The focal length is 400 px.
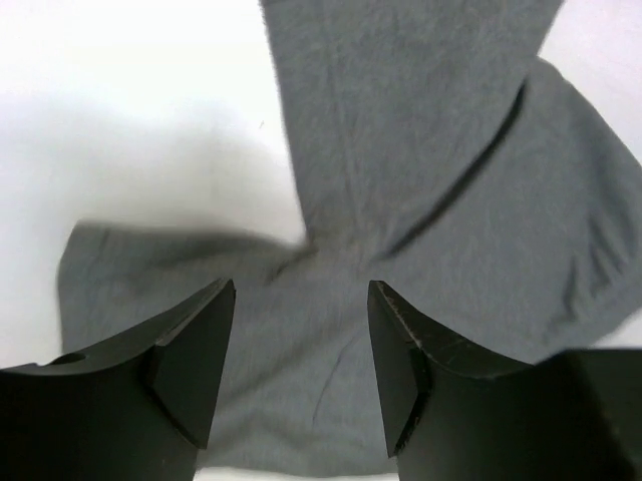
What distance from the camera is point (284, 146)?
0.287 meters

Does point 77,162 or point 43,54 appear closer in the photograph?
point 43,54

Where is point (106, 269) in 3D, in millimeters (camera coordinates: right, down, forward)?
(-153, 18, 290)

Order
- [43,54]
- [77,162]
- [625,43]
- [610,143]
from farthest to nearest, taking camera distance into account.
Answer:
[610,143] > [625,43] > [77,162] > [43,54]

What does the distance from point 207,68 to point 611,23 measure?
316 mm

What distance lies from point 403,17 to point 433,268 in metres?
0.205

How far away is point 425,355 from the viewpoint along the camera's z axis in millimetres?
78

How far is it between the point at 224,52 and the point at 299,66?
0.051 metres

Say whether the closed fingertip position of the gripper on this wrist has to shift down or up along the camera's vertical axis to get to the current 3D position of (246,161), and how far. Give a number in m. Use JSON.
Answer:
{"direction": "up", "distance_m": 0.077}

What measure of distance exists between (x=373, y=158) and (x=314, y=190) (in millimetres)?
52

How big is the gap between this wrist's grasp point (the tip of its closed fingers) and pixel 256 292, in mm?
183

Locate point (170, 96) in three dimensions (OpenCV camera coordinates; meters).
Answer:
(-0.095, -0.097, 0.258)

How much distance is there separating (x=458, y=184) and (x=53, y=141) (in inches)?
11.90

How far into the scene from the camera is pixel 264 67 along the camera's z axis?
265 mm

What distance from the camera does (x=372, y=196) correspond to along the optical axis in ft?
1.044

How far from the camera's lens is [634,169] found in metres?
0.371

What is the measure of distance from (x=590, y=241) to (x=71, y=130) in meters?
0.463

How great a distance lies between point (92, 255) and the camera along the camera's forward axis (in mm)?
284

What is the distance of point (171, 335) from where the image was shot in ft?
0.297

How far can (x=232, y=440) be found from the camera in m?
0.381

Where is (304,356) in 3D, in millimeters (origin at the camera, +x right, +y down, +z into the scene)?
(-8, 103, 362)

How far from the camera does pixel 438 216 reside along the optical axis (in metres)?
0.339

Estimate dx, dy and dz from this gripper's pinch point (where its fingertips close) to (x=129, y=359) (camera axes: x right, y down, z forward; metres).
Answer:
(-0.030, 0.005, -0.075)

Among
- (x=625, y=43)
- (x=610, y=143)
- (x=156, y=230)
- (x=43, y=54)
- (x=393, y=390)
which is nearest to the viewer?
(x=393, y=390)

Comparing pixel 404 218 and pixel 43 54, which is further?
pixel 404 218

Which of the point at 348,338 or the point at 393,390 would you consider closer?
the point at 393,390

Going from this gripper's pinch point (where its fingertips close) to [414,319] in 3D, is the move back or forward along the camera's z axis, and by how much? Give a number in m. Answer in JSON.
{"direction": "back", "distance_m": 0.048}
